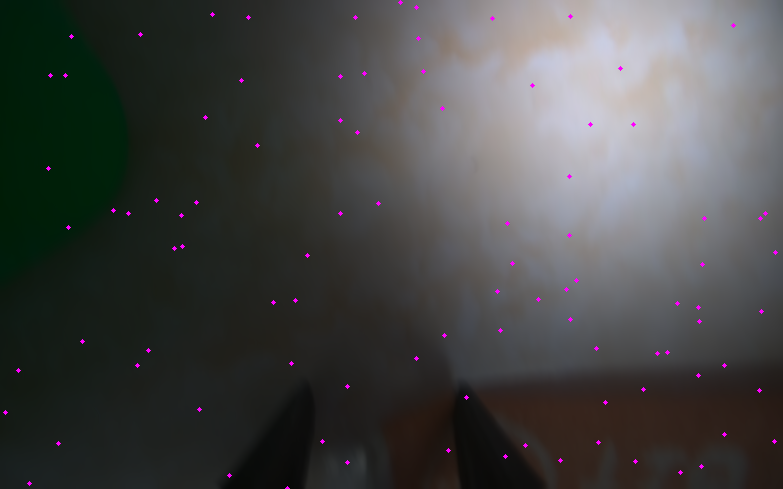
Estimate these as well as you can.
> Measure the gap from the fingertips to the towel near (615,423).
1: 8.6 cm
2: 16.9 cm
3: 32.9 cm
1
